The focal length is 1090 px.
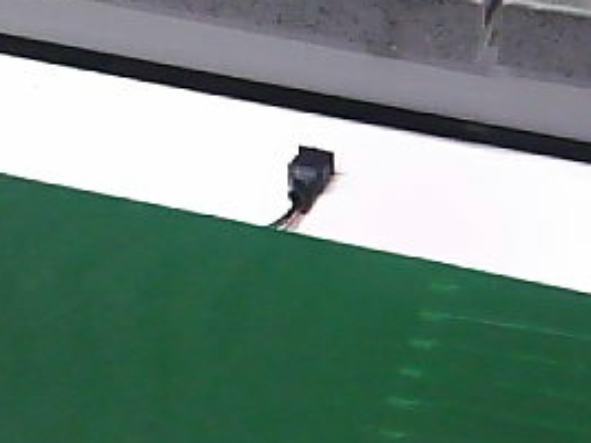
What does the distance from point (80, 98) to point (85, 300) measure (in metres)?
0.254

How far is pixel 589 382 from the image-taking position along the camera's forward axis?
0.387 meters

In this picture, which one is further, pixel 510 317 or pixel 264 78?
pixel 264 78

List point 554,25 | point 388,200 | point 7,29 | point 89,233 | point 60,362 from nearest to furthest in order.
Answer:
1. point 60,362
2. point 89,233
3. point 554,25
4. point 388,200
5. point 7,29

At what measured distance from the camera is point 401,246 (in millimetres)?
549

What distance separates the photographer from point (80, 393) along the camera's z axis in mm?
395

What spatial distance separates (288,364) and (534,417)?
9.1cm

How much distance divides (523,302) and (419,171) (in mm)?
186

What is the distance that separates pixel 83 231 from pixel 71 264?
0.064 feet

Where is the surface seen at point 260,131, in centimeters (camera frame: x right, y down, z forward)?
(-2.0, -5.1, 62.7)

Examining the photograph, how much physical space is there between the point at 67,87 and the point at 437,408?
370 mm

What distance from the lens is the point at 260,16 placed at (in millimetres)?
599

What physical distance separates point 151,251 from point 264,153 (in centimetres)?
17.4

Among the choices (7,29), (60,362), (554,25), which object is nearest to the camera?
(60,362)

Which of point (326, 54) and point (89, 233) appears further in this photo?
point (326, 54)

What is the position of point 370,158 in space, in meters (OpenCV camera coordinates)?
(0.042, -0.035, 0.605)

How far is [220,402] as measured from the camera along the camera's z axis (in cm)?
38.8

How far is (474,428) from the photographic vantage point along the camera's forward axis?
374mm

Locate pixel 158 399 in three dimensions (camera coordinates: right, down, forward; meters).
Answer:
(-0.048, 0.063, 0.390)

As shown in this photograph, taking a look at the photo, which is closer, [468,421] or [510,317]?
[468,421]

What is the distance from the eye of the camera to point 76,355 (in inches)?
16.10

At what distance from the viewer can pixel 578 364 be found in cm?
39.3

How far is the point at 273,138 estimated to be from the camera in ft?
2.043
